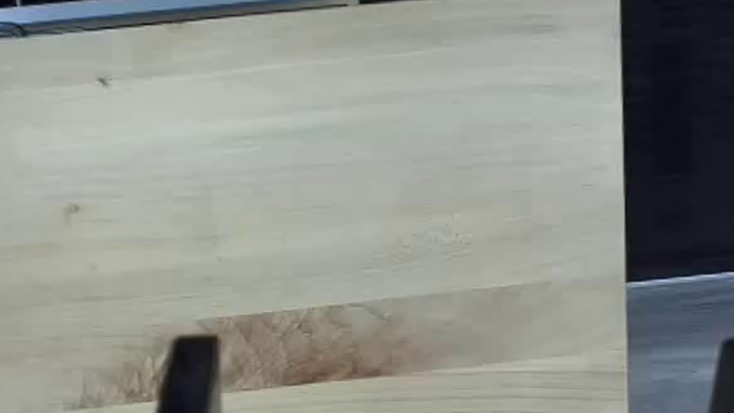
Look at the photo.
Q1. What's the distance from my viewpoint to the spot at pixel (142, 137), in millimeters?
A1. roughly 463mm

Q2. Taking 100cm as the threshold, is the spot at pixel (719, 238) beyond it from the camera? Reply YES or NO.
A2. YES

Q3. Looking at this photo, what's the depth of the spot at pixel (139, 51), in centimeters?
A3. roughly 45.8cm

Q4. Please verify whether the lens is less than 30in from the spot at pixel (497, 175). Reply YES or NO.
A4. YES

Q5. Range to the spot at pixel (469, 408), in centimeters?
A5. roughly 50.2cm

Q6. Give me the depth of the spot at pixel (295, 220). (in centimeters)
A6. roughly 47.7cm

